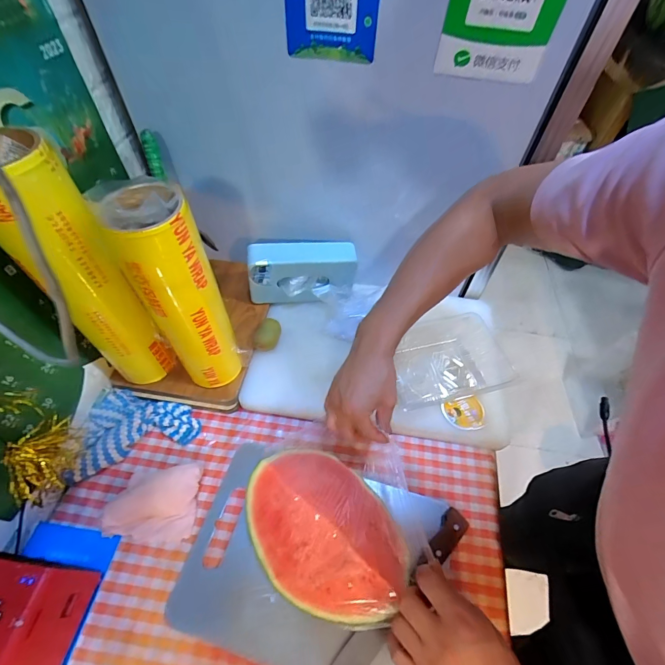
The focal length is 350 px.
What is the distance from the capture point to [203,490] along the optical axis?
0.53 m

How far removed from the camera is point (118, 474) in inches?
21.42

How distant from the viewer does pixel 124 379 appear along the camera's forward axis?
588 millimetres

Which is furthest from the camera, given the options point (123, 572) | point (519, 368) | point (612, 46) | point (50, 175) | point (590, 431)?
point (519, 368)

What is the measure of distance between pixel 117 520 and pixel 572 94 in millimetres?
825

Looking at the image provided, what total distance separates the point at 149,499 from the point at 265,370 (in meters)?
0.26

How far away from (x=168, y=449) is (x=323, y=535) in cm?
30.3

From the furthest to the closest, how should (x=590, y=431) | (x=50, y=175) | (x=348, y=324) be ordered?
1. (x=590, y=431)
2. (x=348, y=324)
3. (x=50, y=175)

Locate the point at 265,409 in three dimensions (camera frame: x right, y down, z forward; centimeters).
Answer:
(-11.6, 13.4, 60.7)

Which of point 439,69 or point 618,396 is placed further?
point 618,396

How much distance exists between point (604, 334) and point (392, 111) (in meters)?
1.73

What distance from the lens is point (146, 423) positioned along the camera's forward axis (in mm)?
570

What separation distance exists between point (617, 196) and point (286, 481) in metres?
0.42

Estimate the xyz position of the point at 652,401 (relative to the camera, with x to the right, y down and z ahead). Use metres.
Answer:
(0.236, 0.051, 0.258)

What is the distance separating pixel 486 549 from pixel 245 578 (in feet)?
1.09

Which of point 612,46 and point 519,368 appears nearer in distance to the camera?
point 612,46

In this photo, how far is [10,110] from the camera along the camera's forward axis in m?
0.40

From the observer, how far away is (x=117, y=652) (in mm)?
424

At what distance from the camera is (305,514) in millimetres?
414

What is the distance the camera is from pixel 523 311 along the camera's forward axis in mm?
1791

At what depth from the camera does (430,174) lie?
22.00 inches

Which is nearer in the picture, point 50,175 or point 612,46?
point 50,175

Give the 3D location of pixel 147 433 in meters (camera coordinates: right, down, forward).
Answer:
(-0.304, 0.167, 0.576)
